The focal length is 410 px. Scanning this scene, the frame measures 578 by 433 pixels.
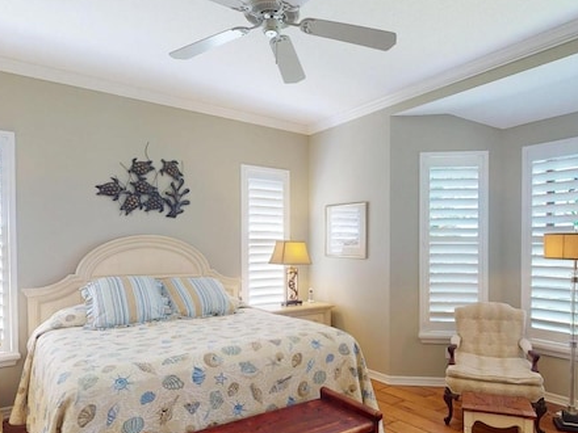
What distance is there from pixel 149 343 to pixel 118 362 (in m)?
0.40

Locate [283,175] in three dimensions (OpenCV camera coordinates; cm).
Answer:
(-5, -47, 487)

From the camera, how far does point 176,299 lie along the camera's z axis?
11.0 feet

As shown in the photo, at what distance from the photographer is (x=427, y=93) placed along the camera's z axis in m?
3.69

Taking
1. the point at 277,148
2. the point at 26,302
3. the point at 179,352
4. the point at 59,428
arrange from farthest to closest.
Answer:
the point at 277,148
the point at 26,302
the point at 179,352
the point at 59,428

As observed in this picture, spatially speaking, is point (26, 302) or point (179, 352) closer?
point (179, 352)

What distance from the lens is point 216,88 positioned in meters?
3.99

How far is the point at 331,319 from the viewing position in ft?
15.1

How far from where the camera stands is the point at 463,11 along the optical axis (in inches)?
101

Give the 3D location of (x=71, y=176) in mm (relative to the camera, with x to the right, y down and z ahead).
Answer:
(-1829, -324, 3678)

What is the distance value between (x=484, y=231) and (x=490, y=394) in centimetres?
163

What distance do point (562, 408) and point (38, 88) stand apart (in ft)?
16.7

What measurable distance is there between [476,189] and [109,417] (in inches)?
140

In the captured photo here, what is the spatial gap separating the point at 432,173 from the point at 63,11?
318cm

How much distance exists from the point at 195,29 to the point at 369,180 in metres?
2.17

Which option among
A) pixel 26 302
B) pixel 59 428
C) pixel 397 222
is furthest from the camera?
pixel 397 222

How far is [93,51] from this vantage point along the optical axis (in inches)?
131

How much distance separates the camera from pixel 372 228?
4.20 m

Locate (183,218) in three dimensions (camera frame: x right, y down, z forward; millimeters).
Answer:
(-1036, 33, 4187)

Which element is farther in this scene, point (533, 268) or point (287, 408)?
point (533, 268)

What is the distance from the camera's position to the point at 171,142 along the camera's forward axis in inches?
165

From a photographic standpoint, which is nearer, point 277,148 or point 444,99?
point 444,99

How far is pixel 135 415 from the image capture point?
1927mm
